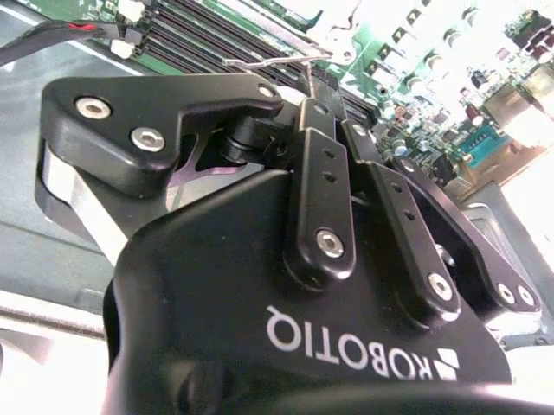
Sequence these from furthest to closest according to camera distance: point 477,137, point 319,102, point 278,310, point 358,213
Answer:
point 477,137
point 319,102
point 358,213
point 278,310

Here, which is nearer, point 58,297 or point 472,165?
point 58,297

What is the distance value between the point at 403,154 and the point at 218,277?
203mm

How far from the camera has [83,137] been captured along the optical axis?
0.215ft

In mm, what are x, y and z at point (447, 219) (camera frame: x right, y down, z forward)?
(50, 4, 100)

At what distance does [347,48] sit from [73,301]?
17.1cm

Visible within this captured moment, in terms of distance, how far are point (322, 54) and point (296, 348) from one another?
17.2 centimetres

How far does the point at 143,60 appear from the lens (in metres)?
0.191

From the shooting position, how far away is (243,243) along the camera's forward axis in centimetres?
6.5

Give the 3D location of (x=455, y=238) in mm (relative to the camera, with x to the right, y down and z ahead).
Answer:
(50, 9, 96)

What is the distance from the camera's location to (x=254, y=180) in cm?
8.1

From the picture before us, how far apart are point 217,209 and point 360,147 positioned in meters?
0.060

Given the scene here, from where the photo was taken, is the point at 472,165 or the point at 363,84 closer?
the point at 363,84

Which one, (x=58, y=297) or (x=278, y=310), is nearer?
(x=278, y=310)

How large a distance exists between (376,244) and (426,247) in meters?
0.011

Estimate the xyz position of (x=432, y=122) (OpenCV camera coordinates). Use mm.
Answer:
(99, -54, 218)

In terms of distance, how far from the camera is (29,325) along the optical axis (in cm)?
9.6

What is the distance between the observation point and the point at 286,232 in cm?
6.9

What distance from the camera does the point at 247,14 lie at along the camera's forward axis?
6.83 inches

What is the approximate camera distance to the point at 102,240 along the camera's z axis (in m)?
0.072

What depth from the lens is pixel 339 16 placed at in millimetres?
170

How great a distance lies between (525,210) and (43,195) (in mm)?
222

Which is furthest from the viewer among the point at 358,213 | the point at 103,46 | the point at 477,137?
the point at 477,137
